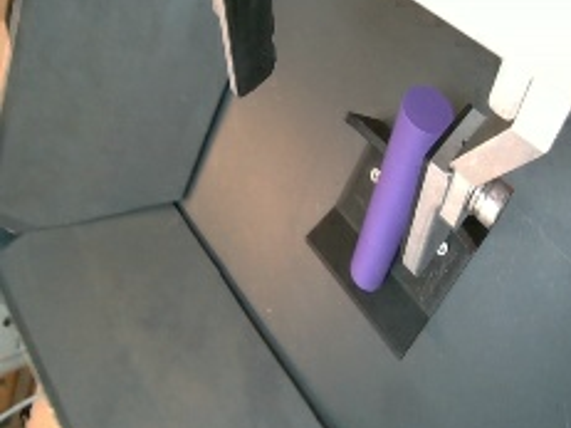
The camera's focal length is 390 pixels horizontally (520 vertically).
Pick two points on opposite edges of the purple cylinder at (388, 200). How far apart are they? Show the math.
Actual size ≈ 14.7 cm
Opposite edges: (355, 280), (436, 89)
Size in the image = √((436 - 355)² + (280 - 89)²) = 207 px
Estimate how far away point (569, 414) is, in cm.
30.1
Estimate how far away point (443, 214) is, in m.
0.115
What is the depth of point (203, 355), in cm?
43.4
